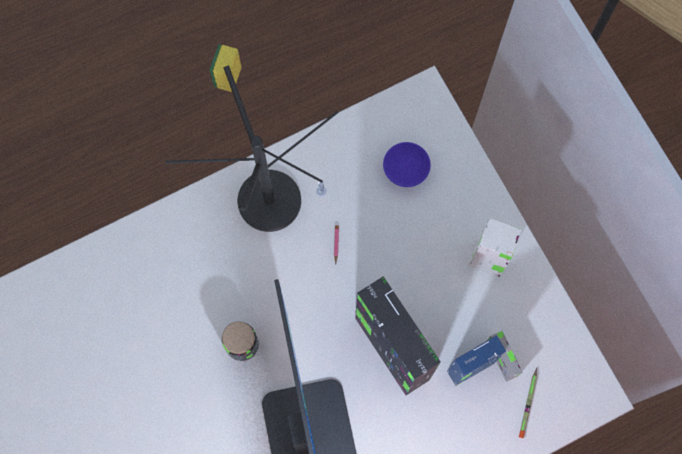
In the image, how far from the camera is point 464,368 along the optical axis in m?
2.167

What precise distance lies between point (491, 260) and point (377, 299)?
314mm

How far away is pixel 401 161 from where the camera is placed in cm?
246.1

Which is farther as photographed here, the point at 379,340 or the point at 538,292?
the point at 538,292

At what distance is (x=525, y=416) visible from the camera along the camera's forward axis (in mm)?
2315

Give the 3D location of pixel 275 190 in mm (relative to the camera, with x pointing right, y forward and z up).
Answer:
(-141, 2434, 79)

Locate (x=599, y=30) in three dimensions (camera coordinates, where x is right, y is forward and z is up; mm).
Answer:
(761, 3332, 581)

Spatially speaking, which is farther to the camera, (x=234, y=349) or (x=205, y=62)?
(x=205, y=62)

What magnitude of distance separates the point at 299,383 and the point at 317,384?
15.71 inches

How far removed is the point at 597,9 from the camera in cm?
358.0

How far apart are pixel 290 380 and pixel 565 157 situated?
2.694 feet

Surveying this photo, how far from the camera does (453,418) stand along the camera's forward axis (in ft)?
7.624

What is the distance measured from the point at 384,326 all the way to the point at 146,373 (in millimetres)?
559

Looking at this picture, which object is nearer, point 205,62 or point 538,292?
point 538,292

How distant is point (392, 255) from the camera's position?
7.912ft

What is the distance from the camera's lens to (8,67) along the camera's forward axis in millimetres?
3529

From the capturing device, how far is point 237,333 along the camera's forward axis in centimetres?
226.7
